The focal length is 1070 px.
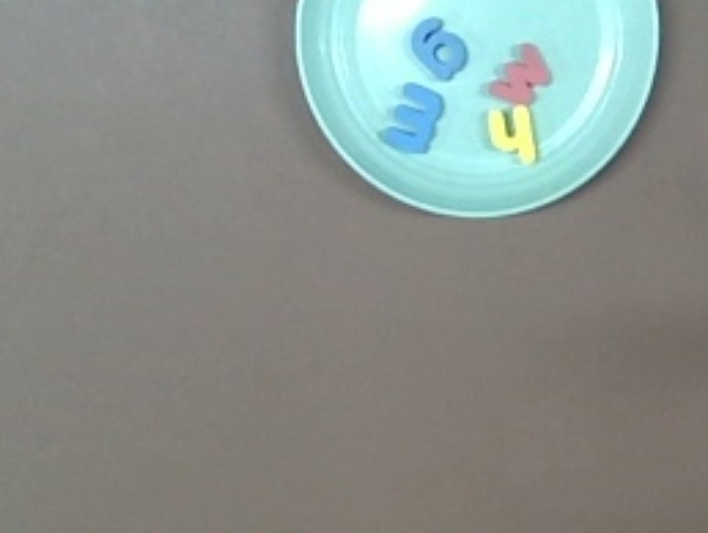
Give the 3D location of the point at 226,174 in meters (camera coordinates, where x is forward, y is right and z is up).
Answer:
(0.633, -0.072, 0.054)

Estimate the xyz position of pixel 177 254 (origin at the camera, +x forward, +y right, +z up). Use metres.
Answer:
(0.647, -0.102, 0.008)

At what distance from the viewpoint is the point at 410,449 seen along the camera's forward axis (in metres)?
0.652

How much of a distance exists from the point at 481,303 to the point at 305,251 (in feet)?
0.354

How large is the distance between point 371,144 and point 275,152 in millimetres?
59

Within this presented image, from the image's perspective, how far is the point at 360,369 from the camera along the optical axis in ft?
2.121

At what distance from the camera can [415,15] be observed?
0.595 m

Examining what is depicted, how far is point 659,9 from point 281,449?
1.130 feet

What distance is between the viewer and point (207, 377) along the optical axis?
66.0 cm

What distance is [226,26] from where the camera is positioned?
61.6cm

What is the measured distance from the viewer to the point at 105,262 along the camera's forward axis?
0.653 meters

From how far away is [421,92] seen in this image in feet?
1.976

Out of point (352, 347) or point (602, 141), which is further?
point (352, 347)

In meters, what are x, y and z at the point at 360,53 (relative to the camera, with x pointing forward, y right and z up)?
(0.602, 0.005, 0.120)

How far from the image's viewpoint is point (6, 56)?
63.6 cm

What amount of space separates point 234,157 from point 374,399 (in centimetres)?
16.6

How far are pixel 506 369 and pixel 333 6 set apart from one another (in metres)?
0.233

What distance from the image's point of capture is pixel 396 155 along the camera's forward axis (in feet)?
1.995

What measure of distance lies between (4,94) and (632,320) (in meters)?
0.389

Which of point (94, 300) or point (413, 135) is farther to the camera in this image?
point (94, 300)
